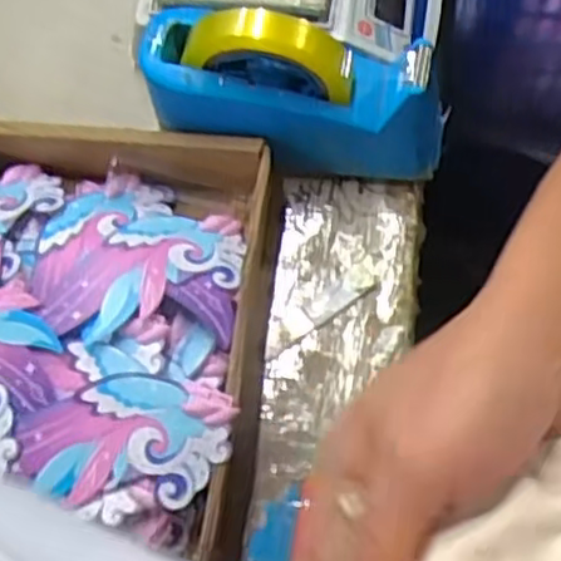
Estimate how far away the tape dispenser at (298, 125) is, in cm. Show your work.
Edges: (136, 63), (441, 143)
Physical size ≈ 21.3 cm
Size in the image = √((441 − 136)² + (143 − 63)²) = 315 px
Focal length ≈ 820 px
Depth = focal length × physical size ÷ size in the image = 820 × 21.3 ÷ 315 = 55.4 cm
